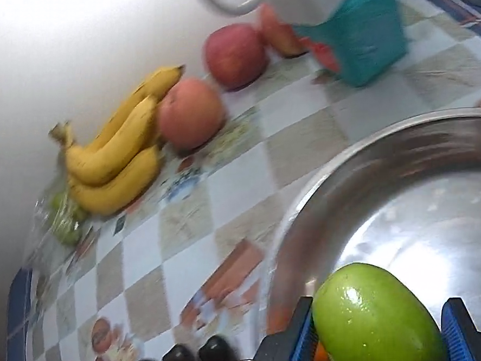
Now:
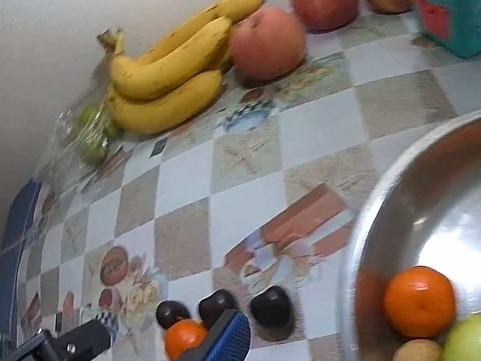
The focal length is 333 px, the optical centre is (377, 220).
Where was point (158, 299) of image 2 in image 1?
[136, 359]
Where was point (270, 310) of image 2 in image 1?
[212, 357]
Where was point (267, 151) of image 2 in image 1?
[200, 216]
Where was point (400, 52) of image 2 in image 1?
[304, 94]
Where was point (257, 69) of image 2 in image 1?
[180, 142]
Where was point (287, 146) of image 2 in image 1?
[215, 208]
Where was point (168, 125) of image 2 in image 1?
[123, 204]
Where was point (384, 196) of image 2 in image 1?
[281, 240]
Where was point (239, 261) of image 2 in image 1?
[190, 318]
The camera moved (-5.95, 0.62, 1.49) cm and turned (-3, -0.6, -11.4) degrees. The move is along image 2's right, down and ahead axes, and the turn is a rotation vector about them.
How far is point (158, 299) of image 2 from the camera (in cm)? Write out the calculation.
Match in image 1: (136, 359)
Lens distortion: too large to triangulate
Depth by eye ≈ 21.4 cm
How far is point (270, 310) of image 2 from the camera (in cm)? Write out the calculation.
Match in image 1: (212, 357)
Lens distortion: too large to triangulate
Depth by eye ≈ 17.3 cm
